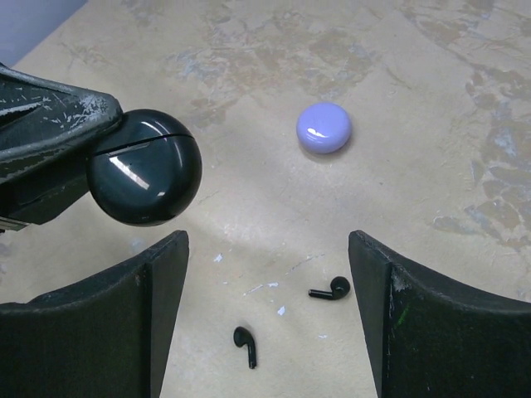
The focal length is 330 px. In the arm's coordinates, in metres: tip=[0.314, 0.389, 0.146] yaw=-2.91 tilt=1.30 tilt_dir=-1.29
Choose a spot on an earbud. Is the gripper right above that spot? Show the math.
Earbud: pixel (340, 286)
Going straight down, the gripper lands at: (301, 284)
Error right in the image ≈ 0.031 m
Error up in the image ≈ -0.004 m
Image right, in the arm's axes = (cos(yaw), sin(yaw)) = (cos(-2.91), sin(-2.91)) = (-0.973, -0.230)
Image up, in the arm's axes = (-sin(yaw), cos(yaw)) = (0.230, -0.973)
Move = error right × image right + error up × image up = 0.031 × (-0.973, -0.230) + (-0.004) × (0.230, -0.973) = (-0.031, -0.003) m
Target = tip + move = (0.314, 0.389) + (-0.031, -0.003) = (0.283, 0.386) m
Distance to move = √((-0.031)² + (-0.003)²) = 0.031 m
Lined up (within 0.02 m)? 0.031 ≥ 0.02, so no
